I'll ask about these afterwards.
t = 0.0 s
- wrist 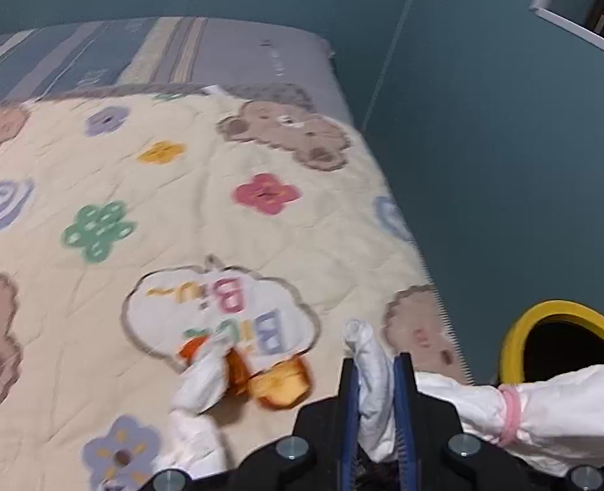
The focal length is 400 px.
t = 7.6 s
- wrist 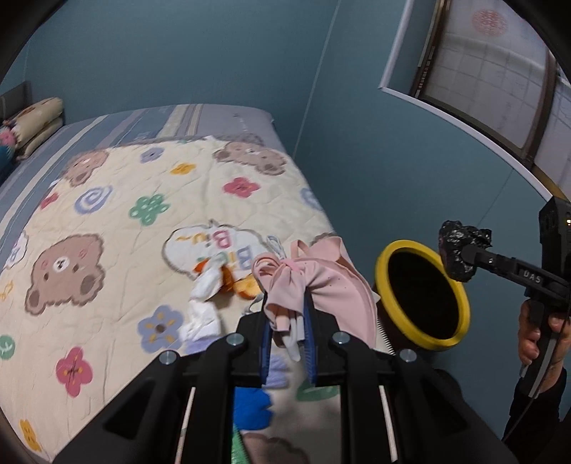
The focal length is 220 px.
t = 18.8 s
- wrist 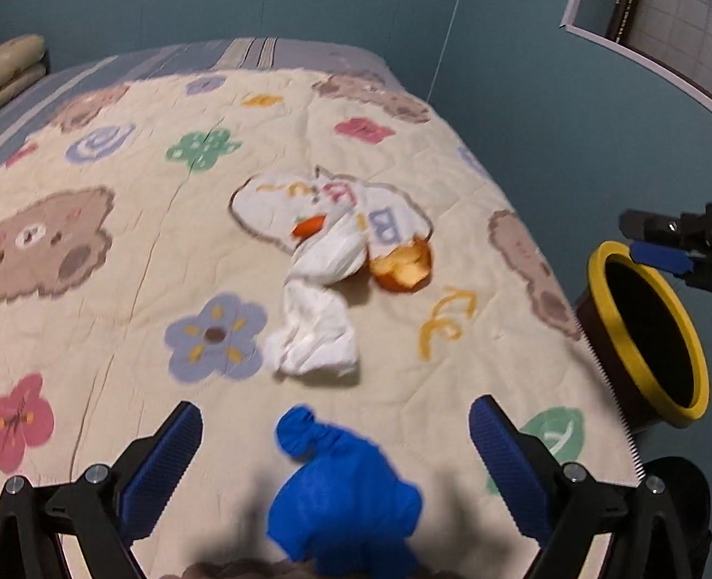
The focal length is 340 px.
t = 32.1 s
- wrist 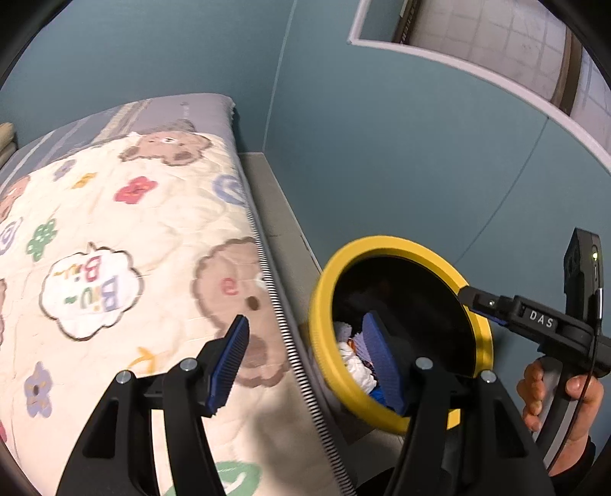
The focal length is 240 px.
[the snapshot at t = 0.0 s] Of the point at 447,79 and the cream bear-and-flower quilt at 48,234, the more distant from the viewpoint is the point at 447,79.
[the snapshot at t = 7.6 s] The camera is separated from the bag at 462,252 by 18.1 cm.
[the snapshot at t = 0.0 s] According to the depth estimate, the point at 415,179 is 133.2 cm from the camera.
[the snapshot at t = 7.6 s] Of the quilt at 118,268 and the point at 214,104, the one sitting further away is the point at 214,104.
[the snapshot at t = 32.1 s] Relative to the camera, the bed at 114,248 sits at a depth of 25.0 cm.
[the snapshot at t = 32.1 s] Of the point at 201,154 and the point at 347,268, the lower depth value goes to the point at 347,268.
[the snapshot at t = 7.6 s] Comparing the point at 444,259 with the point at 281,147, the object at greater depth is the point at 281,147.
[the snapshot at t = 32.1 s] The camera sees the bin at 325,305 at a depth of 23.6 cm.
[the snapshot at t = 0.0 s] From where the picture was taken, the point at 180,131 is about 60.3 cm away.
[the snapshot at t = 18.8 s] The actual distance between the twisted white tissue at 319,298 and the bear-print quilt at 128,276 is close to 16.9 cm.
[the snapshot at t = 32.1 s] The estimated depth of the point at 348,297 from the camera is 38.5 cm.
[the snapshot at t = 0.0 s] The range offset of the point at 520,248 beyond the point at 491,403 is 68.4 cm.
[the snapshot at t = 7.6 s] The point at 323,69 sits 119.4 cm from the camera.
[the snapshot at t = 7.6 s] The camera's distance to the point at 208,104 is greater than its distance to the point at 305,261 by 114.1 cm.
